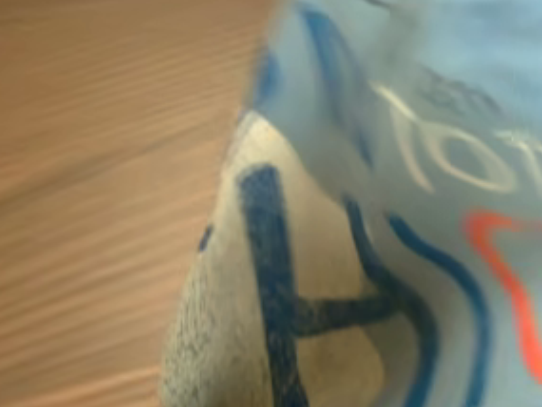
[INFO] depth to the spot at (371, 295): 13.2 inches
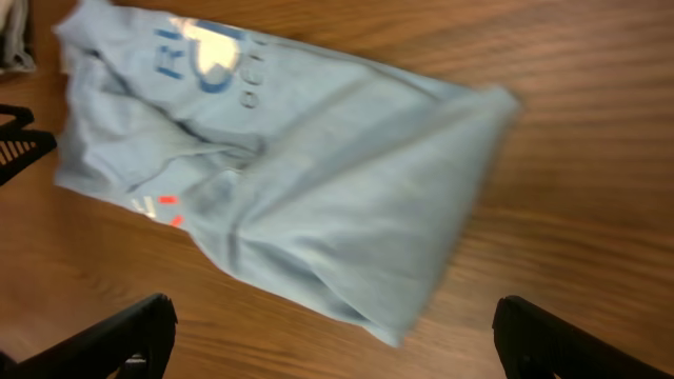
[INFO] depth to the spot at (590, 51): 7.1 inches
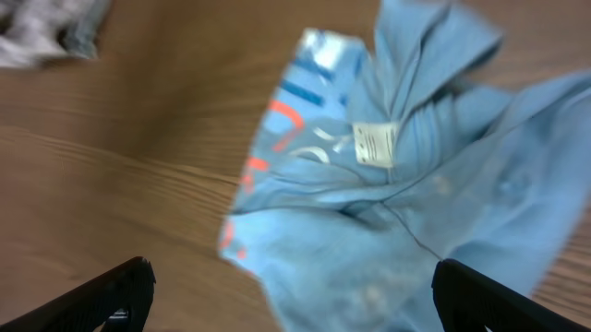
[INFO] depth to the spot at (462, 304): 3.1 inches
